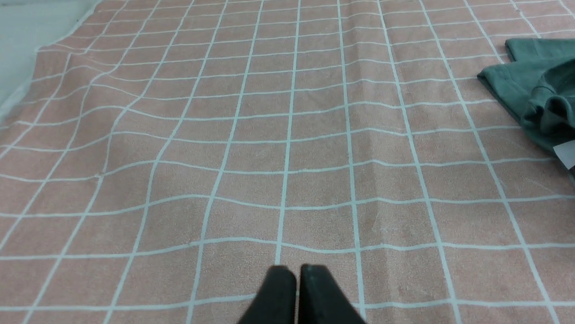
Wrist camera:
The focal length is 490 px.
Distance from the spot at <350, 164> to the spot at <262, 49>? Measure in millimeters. 222 millimeters
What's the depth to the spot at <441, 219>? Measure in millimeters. 304 millimeters
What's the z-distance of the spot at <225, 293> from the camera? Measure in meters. 0.273 meters
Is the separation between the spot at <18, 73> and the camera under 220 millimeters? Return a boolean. false
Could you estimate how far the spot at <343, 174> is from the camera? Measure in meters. 0.348 meters
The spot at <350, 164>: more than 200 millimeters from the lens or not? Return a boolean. true
